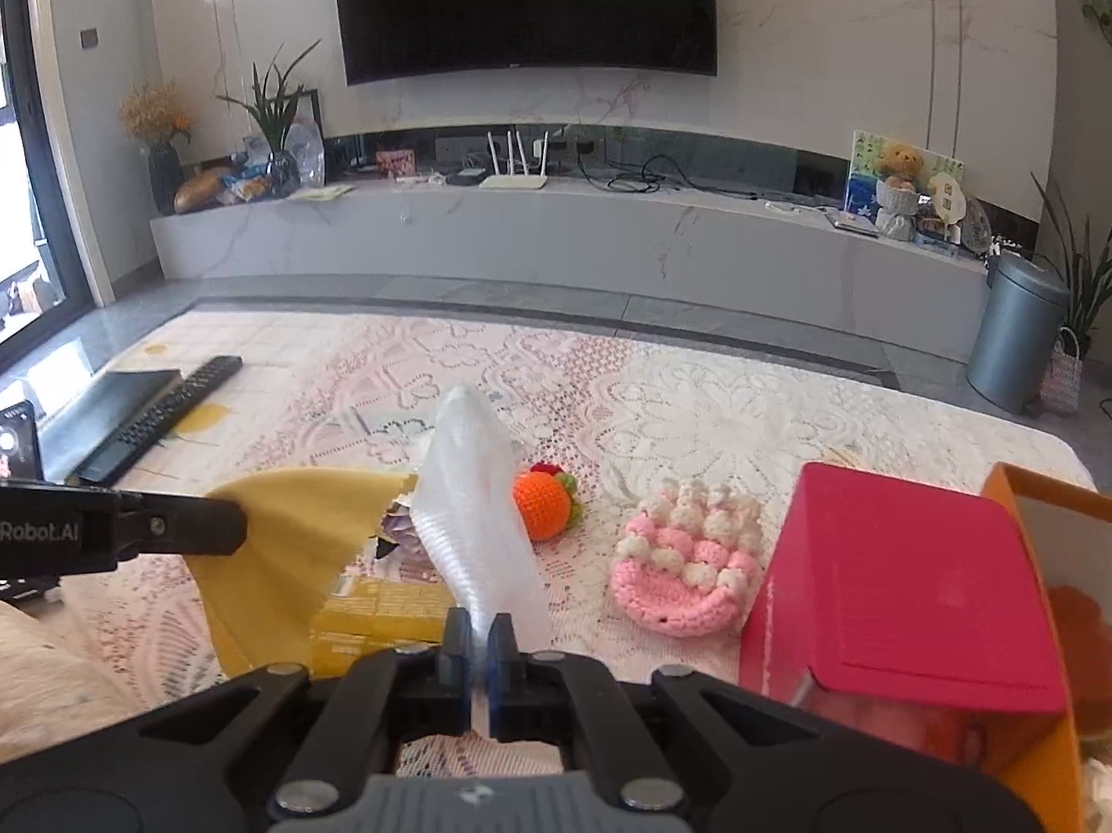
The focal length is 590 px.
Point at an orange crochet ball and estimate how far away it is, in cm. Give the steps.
Location: (545, 505)
Edge pixels: (532, 471), (556, 535)
Span in pixels = sqrt((556 - 532)^2 + (535 - 471)^2) = 68 px
True span: about 4.1 cm
Distance = focal length * true span / span in pixels = 590 * 4.1 / 68 = 35.6 cm
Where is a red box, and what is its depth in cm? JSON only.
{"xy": [902, 593], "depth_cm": 17.1}
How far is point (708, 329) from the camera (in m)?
1.469
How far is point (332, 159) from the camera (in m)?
1.934
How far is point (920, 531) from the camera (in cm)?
19.1
